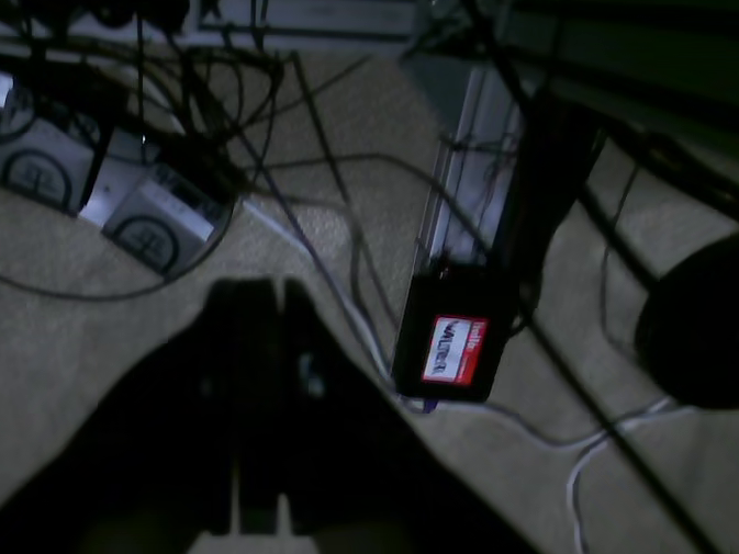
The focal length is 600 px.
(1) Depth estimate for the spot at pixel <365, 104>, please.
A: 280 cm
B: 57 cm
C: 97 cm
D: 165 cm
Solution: B
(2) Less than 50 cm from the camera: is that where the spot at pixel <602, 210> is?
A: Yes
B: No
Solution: B
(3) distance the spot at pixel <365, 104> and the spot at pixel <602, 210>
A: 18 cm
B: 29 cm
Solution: B
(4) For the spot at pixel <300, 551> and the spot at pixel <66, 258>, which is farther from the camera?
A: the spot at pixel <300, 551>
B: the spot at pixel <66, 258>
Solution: A
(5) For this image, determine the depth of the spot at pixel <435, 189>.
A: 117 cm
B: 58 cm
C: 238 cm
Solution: B
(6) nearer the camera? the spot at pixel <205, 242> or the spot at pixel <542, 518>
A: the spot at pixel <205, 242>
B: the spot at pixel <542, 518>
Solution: A
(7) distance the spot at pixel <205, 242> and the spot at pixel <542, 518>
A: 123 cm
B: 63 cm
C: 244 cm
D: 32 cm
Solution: B
